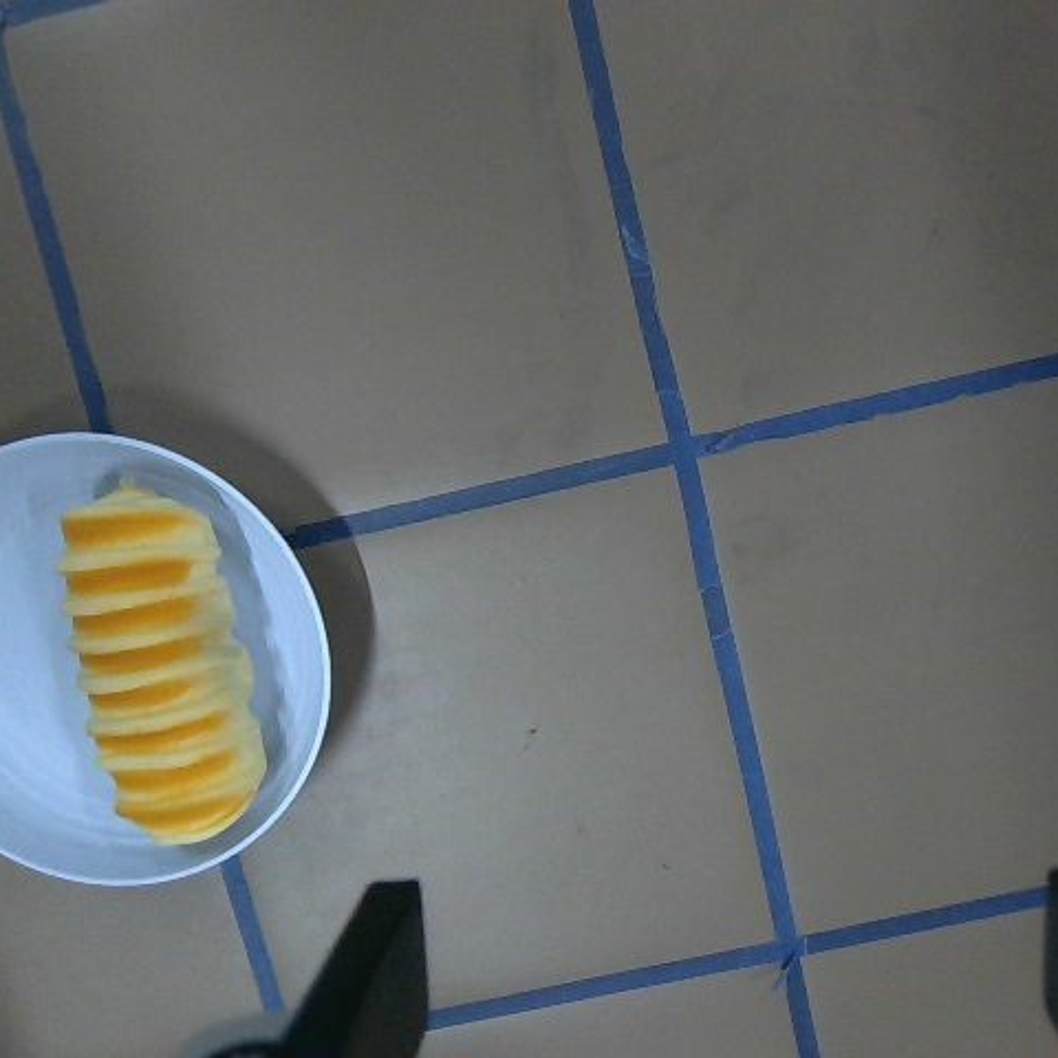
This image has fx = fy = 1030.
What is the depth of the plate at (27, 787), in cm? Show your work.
Physical size ≈ 19.8 cm
Opposite edges: (136, 441), (136, 884)
Apparent size = 884 − 441 = 443 px
Distance from the camera = focal length × physical size ÷ apparent size = 1030 × 19.8 ÷ 443 = 46.0 cm
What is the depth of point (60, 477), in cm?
44.0
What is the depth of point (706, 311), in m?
0.437
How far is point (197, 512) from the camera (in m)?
0.431
